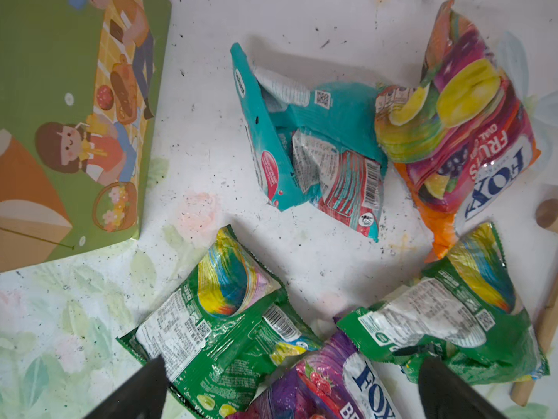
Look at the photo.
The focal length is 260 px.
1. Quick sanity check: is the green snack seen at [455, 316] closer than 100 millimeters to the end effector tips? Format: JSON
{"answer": false}
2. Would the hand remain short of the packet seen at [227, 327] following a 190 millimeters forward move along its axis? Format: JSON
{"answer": false}
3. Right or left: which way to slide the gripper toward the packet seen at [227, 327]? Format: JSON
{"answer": "left"}
